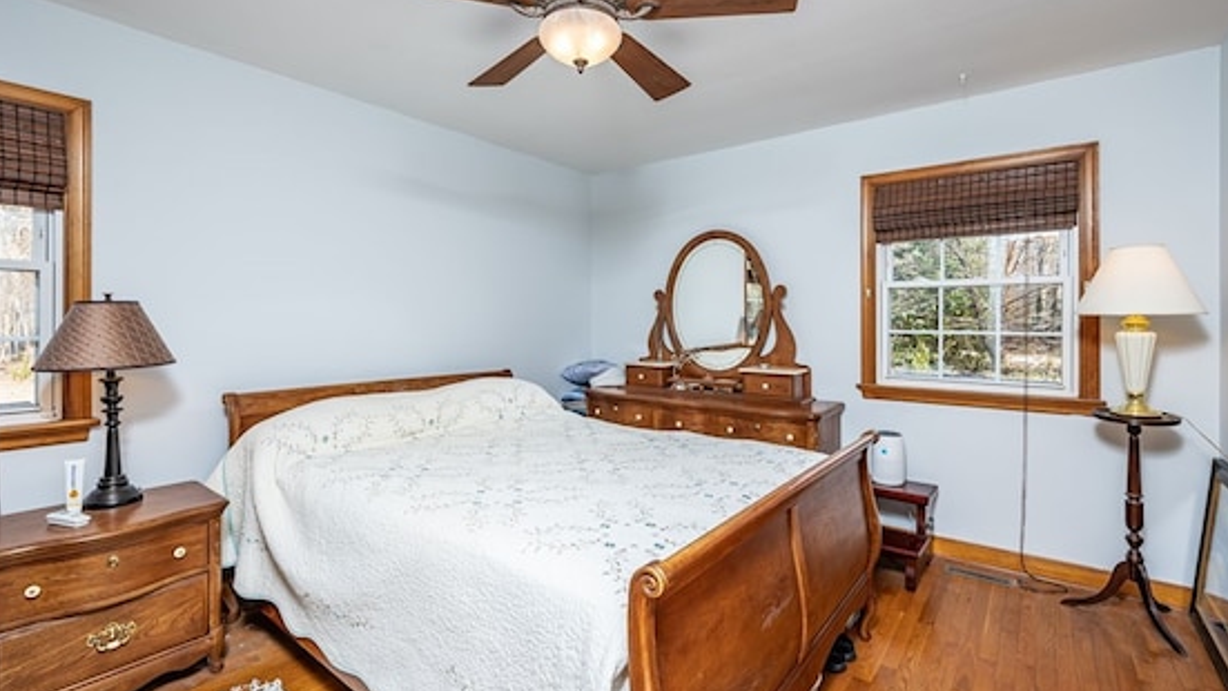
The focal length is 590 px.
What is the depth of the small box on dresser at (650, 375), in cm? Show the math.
Opposite edges: (624, 372), (675, 374)
Physical span ≈ 35.5 cm
Apparent span = sqrt((675 - 624)^2 + (374 - 372)^2) = 51 px
Depth = focal length * physical span / apparent span = 590 * 35.5 / 51 = 410.7 cm
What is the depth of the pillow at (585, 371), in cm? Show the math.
Opposite edges: (564, 381), (614, 364)
Physical span ≈ 39.0 cm
Apparent span = sqrt((614 - 564)^2 + (381 - 364)^2) = 53 px
Depth = focal length * physical span / apparent span = 590 * 39.0 / 53 = 434.2 cm
